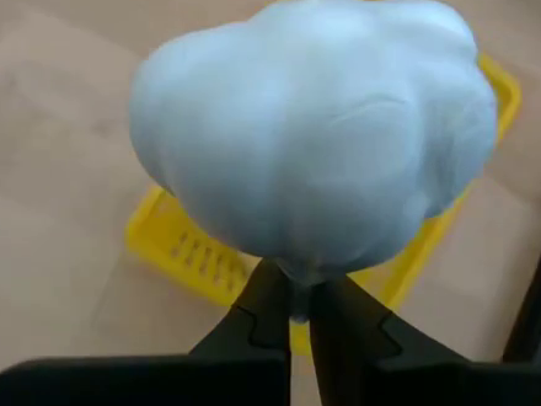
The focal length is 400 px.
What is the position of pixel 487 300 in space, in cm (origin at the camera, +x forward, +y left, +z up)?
(24.4, -13.3, -6.0)

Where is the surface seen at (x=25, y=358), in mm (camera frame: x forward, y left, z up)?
(200, 125, -79)

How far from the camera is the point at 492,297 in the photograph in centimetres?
24.5

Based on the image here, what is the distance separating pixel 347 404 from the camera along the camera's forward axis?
6.9cm

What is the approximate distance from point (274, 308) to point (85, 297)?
16.5cm

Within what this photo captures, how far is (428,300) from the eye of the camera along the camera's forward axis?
23.8cm

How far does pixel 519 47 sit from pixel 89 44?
0.825 ft

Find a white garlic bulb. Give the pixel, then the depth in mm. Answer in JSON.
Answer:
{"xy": [311, 128], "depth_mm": 67}

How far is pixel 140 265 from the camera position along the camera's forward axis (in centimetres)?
21.0

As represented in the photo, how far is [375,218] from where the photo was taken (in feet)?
0.23

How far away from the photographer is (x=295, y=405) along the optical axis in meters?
0.22

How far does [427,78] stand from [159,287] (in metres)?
0.18

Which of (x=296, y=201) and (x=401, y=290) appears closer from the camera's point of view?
(x=296, y=201)

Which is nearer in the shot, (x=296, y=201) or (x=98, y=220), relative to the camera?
(x=296, y=201)

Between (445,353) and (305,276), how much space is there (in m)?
0.03

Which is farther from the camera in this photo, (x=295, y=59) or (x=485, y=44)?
(x=485, y=44)

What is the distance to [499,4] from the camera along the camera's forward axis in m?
0.24

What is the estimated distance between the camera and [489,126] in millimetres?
77
